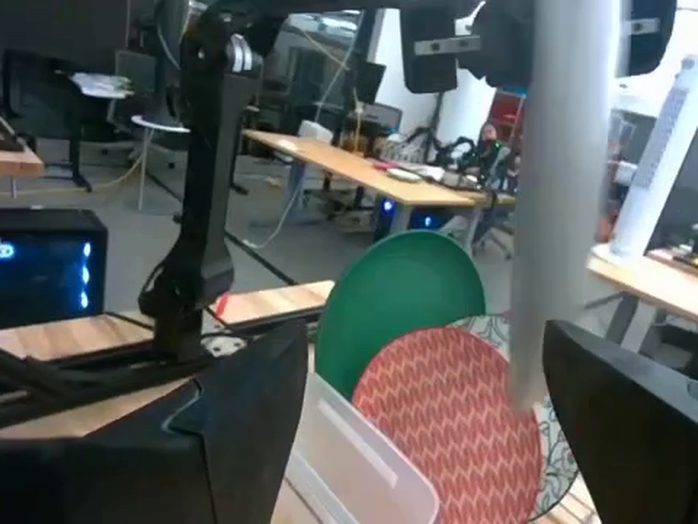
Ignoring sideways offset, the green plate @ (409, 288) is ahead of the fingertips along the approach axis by 15.4 inches.
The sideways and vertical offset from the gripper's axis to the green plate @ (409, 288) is 0.1 inches right and 6.4 inches down.
